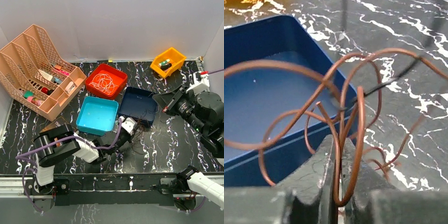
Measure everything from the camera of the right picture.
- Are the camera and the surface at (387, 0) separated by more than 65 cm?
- no
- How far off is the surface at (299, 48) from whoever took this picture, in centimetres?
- roughly 36.3 cm
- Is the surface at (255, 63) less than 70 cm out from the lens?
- yes
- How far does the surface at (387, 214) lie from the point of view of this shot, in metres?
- roughly 0.031 m
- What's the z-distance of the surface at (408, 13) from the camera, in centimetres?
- roughly 44.4 cm
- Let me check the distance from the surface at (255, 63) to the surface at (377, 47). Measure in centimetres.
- roughly 17.1 cm
